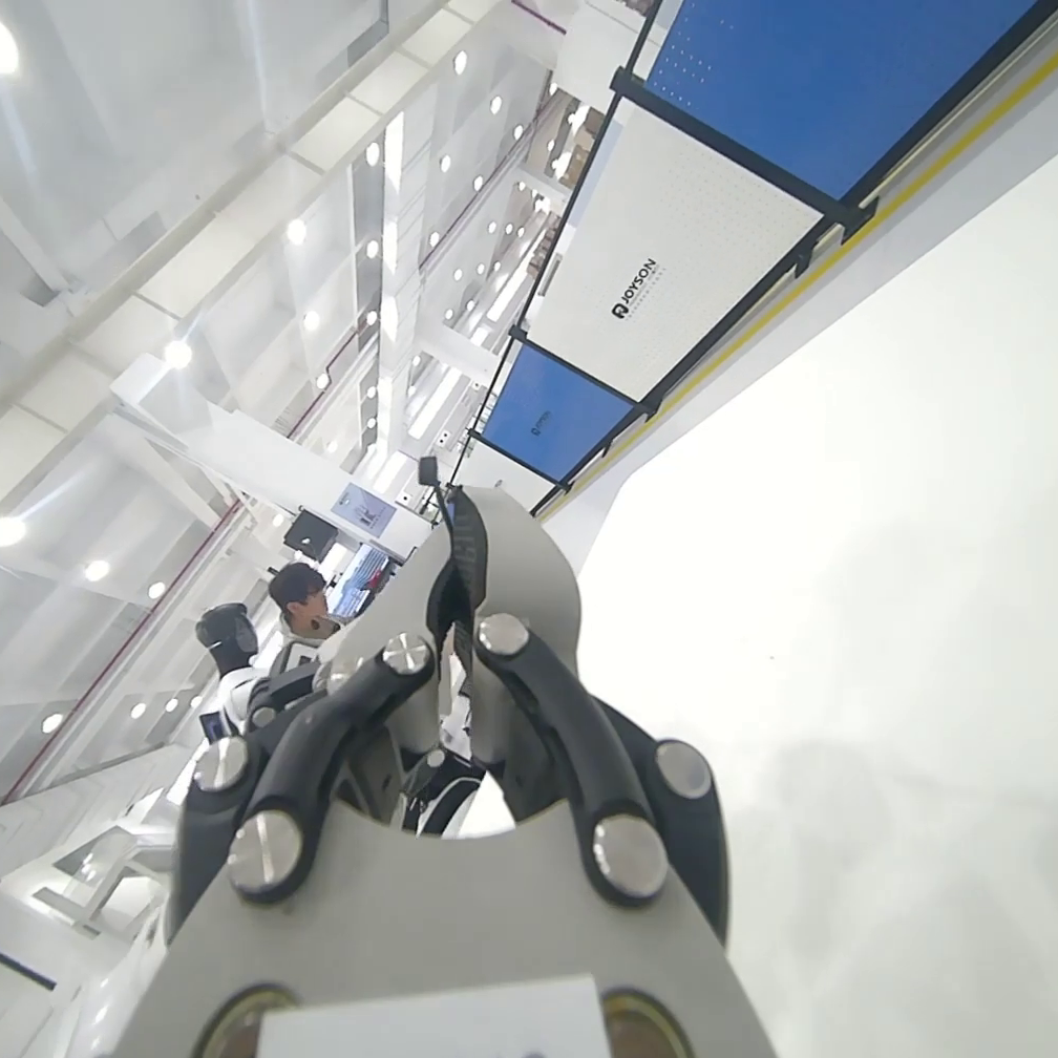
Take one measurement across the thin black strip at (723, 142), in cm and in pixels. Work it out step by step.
Real size ≈ 95.5 cm
Endpoints: (614, 77), (860, 224)
Apparent size = √((860 - 614)² + (224 - 77)²) = 287 px
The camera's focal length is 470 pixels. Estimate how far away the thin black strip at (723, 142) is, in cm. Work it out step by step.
Distance from the camera = focal length × real size / apparent size = 470 × 95.5 / 287 = 156.4 cm
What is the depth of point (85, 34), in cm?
242.4
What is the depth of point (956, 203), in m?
1.257
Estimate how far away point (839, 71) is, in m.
1.303
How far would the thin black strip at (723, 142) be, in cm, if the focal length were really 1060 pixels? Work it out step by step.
Distance from the camera = focal length × real size / apparent size = 1060 × 95.5 / 287 = 352.7 cm
